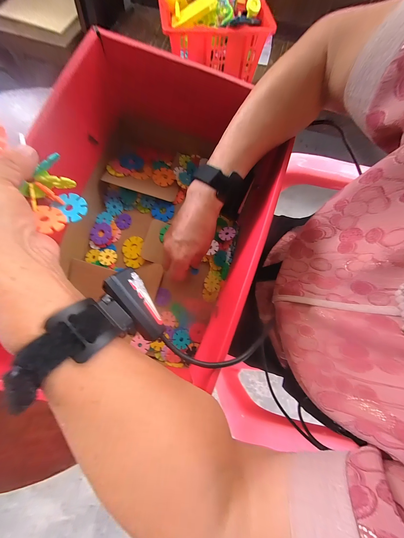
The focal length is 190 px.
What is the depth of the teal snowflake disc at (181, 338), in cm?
32.3
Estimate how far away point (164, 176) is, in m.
0.365
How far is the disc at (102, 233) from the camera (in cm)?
36.2
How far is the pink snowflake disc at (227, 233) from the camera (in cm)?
36.0
